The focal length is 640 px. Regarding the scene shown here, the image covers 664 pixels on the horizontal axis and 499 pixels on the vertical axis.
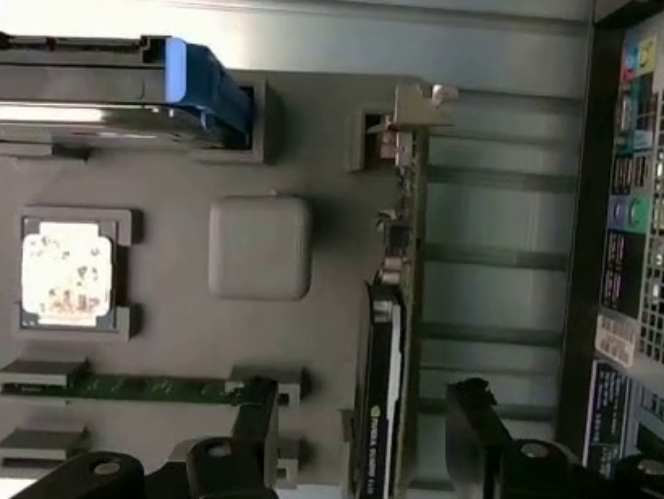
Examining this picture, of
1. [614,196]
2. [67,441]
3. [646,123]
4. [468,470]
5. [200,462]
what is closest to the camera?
[200,462]

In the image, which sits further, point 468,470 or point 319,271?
point 319,271

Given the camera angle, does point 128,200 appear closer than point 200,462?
No

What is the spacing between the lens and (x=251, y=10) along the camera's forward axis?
31.7cm

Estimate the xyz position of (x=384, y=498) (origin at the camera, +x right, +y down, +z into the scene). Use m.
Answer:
(0.021, 0.098, 0.257)

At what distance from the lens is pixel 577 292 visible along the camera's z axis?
311mm

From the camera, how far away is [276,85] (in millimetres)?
313

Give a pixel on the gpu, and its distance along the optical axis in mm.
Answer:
(386, 344), 247 mm

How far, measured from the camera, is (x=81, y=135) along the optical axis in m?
0.22

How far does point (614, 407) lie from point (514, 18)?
19.8 cm

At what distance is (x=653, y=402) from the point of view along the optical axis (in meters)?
0.30

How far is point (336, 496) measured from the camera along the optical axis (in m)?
0.34

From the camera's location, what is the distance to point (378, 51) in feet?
1.04

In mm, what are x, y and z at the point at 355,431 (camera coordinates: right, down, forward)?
(10, 77, 277)

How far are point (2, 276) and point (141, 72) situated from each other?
0.20 meters

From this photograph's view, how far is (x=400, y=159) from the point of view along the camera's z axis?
9.41 inches

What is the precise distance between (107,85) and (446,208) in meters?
0.20

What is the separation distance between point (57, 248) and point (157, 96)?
0.17 metres
